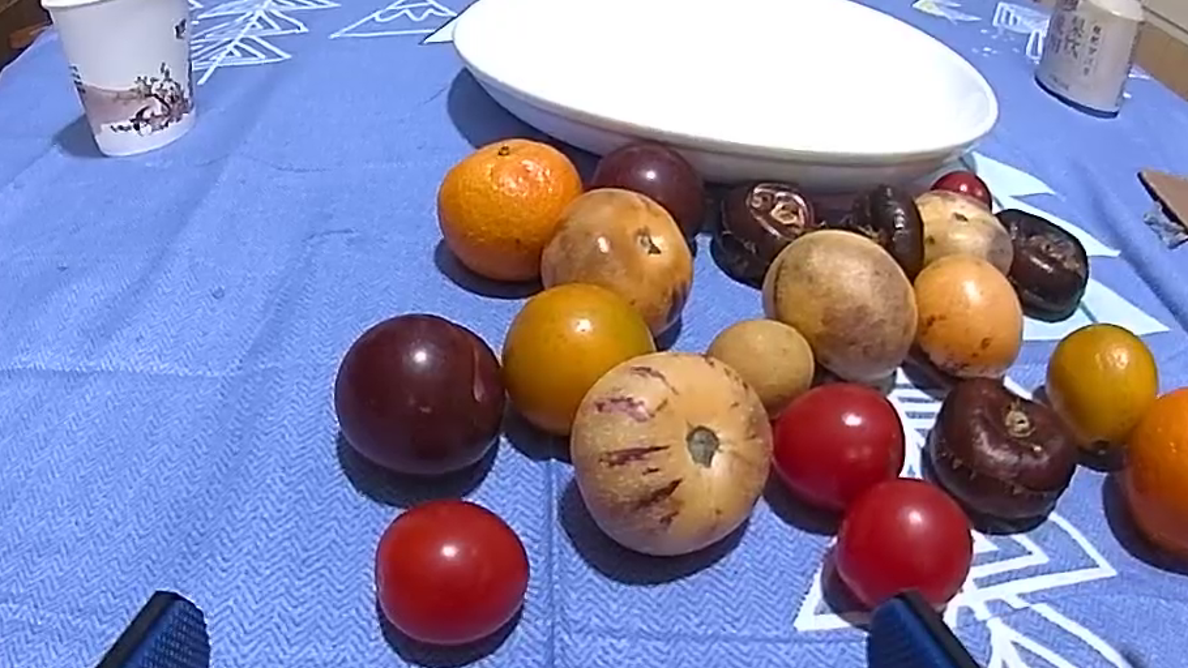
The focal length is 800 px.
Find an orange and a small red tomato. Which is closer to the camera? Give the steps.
Orange: pixel (508, 197), depth ~ 23.7 cm
Small red tomato: pixel (451, 562), depth ~ 14.9 cm
Compare the depths: 14.9 < 23.7
Closer to the camera: small red tomato
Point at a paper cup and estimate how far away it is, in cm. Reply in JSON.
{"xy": [124, 15], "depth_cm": 29.0}
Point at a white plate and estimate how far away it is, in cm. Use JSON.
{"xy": [812, 91], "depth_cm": 37.6}
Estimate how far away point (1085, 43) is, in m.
0.393
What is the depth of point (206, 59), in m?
0.437
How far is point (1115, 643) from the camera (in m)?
0.146
